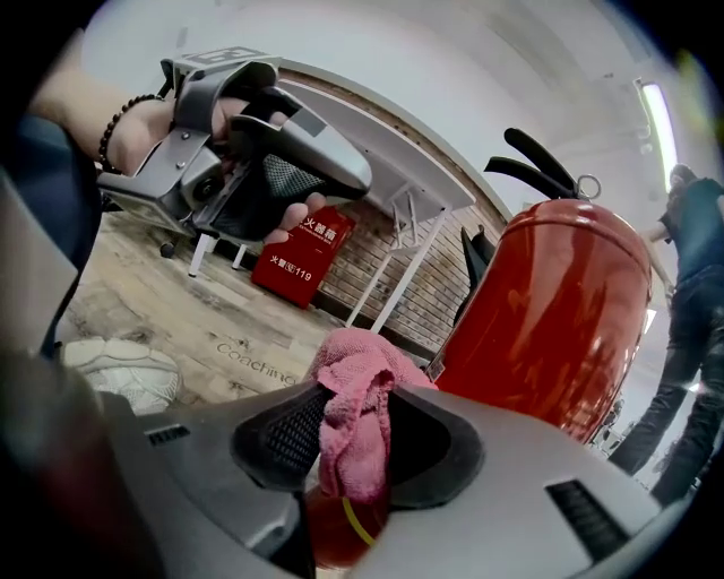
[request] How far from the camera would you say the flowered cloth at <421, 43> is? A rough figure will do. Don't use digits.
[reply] no flowered cloth in this image
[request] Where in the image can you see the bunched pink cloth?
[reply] <352, 396>
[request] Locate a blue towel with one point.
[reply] no blue towel in view
